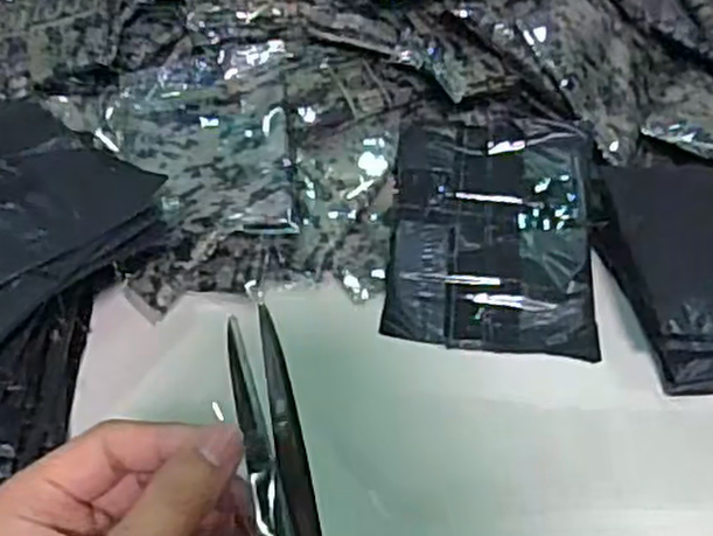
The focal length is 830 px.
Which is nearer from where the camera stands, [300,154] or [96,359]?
[96,359]

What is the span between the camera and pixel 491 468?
46.3 cm

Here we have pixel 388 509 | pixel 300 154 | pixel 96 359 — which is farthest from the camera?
pixel 300 154

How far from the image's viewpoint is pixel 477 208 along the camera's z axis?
56.3 cm

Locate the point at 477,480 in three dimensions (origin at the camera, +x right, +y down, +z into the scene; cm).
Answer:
(6.5, 11.5, 45.8)

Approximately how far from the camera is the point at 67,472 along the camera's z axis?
27.3 cm

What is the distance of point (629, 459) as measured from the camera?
46.4cm

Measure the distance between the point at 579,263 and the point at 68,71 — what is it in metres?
0.401

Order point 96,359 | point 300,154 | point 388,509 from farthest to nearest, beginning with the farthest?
point 300,154 > point 96,359 > point 388,509

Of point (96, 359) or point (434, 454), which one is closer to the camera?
point (434, 454)

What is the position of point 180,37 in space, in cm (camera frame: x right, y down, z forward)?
(-13.1, -17.2, 60.5)

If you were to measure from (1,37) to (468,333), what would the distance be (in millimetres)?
437

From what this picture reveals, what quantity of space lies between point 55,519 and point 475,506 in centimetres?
24.5

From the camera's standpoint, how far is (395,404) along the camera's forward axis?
0.492m

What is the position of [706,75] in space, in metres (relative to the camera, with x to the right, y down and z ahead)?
(0.266, -0.147, 0.648)

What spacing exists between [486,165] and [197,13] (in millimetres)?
230

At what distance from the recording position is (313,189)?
573 millimetres

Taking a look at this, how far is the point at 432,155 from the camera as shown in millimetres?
579

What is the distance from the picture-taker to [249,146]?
0.556 metres

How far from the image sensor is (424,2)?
22.79 inches

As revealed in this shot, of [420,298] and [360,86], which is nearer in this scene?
[420,298]

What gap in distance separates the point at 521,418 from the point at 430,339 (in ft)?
0.249

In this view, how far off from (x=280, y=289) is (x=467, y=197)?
14.1cm
